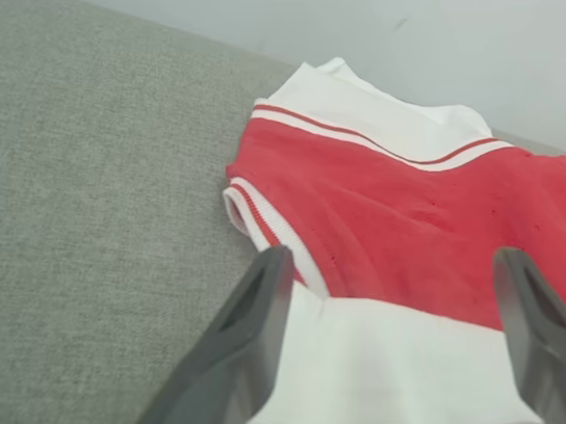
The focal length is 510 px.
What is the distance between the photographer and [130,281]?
162mm

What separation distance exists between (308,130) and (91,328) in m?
0.132

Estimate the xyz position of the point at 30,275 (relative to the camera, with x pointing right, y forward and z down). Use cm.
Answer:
(-7.0, 15.5, 1.8)

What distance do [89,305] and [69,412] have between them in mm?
31

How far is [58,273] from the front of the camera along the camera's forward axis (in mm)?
158

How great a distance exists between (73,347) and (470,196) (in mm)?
181

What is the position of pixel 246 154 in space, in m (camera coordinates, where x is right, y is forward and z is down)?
(-0.014, 0.213, -0.024)

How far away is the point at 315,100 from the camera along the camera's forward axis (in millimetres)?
265

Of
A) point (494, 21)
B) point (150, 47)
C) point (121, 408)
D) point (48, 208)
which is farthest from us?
point (494, 21)

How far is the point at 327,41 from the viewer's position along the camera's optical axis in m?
0.495

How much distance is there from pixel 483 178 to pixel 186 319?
0.168m

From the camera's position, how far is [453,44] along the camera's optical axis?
0.500 meters

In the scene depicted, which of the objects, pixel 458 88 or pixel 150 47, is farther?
pixel 458 88

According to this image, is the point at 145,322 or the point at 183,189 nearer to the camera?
the point at 145,322

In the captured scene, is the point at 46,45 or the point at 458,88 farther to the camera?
the point at 458,88

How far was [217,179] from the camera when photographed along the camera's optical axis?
206 mm

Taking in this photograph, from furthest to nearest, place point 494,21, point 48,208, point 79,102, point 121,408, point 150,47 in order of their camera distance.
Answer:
point 494,21, point 150,47, point 79,102, point 48,208, point 121,408

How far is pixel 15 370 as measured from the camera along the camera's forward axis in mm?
136

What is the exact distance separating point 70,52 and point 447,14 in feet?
1.196

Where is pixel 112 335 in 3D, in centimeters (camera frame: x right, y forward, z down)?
(-4.6, 14.8, 3.4)

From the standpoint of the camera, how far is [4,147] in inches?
7.42

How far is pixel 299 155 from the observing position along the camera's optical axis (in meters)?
0.226

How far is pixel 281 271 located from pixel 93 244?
8.9 cm
